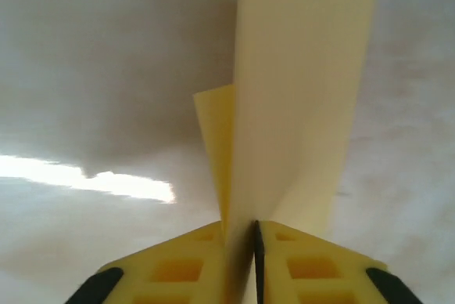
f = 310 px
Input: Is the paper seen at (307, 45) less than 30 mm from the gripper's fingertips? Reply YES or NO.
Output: NO
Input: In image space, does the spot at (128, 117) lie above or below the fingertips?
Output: above
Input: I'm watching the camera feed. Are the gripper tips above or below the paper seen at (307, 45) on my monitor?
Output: below
